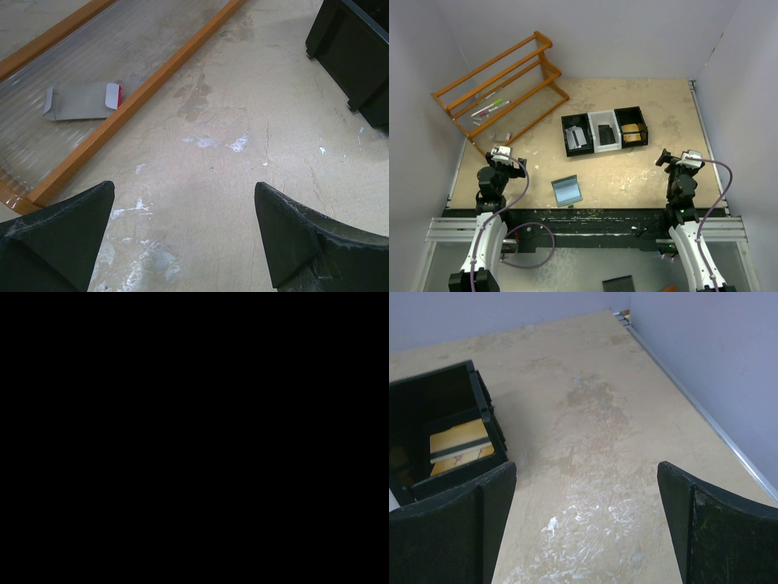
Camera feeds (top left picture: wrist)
Fingertips to the wooden rack located at (152, 85): how far? I need it in inches. No need to be exact.
About 6 in straight-line.

Fingertips to the black-and-white three-compartment bin tray located at (352, 55): how far? I need it in inches. No need to be exact.
About 9 in straight-line.

